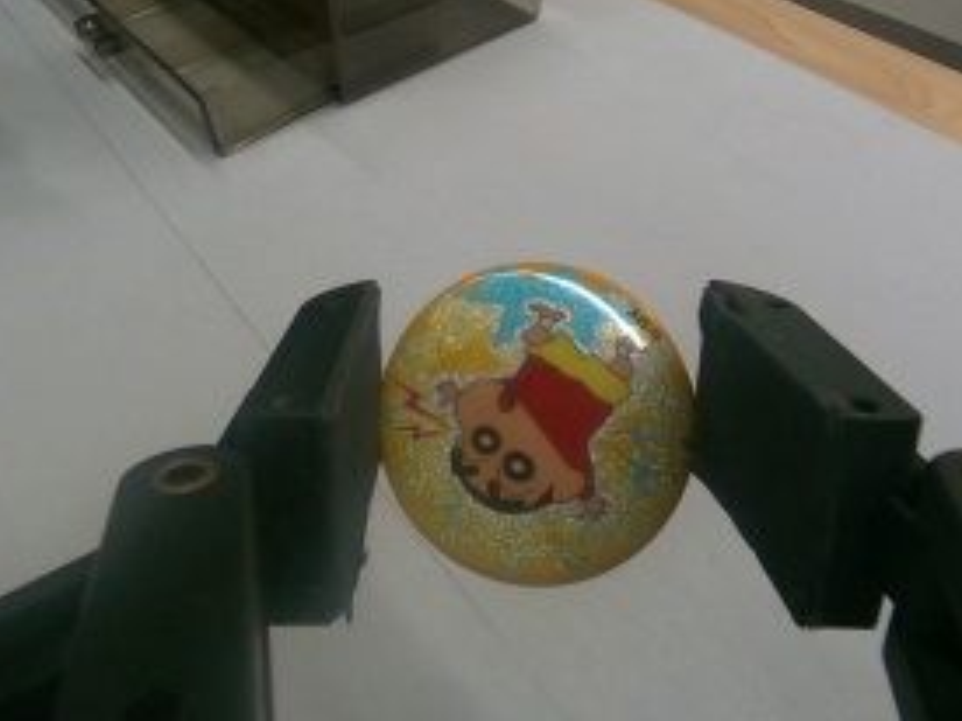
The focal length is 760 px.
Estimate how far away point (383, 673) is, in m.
0.193
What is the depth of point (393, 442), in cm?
8.7
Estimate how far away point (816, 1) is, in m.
1.595
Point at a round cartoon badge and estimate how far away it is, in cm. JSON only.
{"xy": [533, 379], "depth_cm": 8.5}
